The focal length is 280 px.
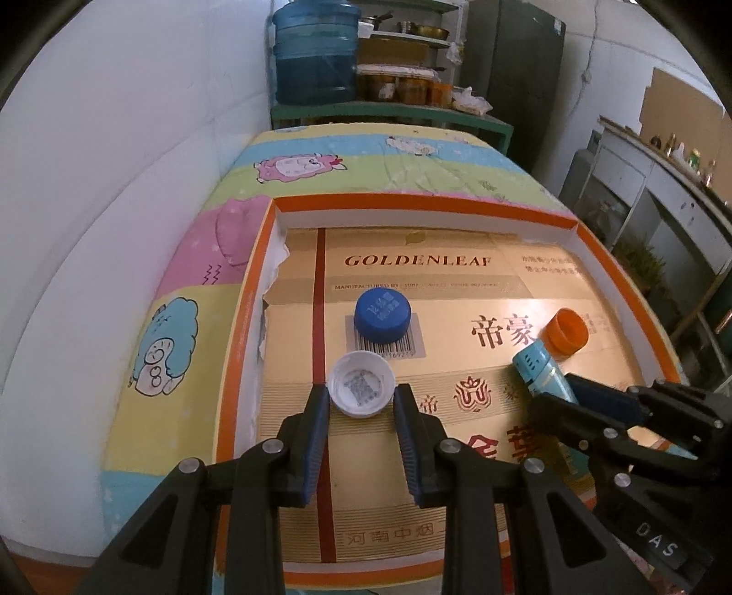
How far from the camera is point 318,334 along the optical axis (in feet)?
0.485

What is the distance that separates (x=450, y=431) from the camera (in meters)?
0.122

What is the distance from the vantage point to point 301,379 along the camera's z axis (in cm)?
13.3

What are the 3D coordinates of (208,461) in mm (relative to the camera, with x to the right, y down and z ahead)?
(-73, 67, 107)

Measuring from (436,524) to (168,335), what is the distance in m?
0.184

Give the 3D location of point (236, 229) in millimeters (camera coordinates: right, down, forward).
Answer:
(-111, -79, 221)

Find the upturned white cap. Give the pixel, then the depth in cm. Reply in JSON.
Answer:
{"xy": [362, 383], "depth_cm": 13.0}

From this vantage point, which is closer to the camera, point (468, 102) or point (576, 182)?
point (468, 102)

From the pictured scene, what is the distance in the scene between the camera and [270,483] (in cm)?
6.6

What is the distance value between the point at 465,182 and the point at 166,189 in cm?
33.8

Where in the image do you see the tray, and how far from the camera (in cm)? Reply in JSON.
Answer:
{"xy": [238, 321], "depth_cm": 12.3}

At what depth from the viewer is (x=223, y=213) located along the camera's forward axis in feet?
0.789

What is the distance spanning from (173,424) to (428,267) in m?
0.188

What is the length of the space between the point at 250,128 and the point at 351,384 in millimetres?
571

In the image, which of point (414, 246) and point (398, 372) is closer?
point (398, 372)

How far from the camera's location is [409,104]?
2.343ft

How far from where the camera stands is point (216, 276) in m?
0.184

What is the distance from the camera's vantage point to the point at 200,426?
11.7 cm

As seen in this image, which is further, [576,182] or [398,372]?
[576,182]
